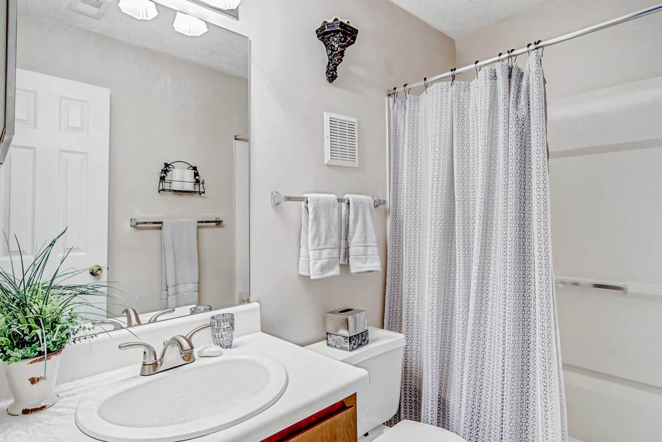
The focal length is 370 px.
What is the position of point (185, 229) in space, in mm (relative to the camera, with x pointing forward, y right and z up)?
(1217, -485, -27)

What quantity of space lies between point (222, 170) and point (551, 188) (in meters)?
1.68

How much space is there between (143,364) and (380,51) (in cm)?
174

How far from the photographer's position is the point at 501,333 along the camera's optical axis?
1.44m

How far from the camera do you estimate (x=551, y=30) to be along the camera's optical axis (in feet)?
6.61

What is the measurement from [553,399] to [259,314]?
3.65 ft

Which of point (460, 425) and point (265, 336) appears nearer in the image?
point (265, 336)

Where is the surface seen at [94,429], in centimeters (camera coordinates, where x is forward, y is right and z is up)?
(72, -46, -41)

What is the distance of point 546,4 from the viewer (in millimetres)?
2025

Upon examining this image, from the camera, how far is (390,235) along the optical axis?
1.90 m

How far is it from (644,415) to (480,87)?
5.37 ft

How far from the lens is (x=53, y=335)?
833 millimetres

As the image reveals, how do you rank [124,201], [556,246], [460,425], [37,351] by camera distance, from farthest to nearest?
[556,246], [460,425], [124,201], [37,351]

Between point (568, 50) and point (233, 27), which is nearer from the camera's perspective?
point (233, 27)

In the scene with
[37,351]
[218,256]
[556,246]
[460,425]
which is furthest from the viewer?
[556,246]

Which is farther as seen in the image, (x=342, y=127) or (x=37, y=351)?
(x=342, y=127)

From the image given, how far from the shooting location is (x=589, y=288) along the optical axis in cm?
182

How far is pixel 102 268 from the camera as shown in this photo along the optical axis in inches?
41.4

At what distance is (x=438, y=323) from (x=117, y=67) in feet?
5.14

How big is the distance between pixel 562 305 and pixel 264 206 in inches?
63.7

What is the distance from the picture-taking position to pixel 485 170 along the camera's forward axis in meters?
1.51

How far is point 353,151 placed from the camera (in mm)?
1757

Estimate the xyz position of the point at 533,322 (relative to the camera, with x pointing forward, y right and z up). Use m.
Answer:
(1.39, 0.77, -0.38)
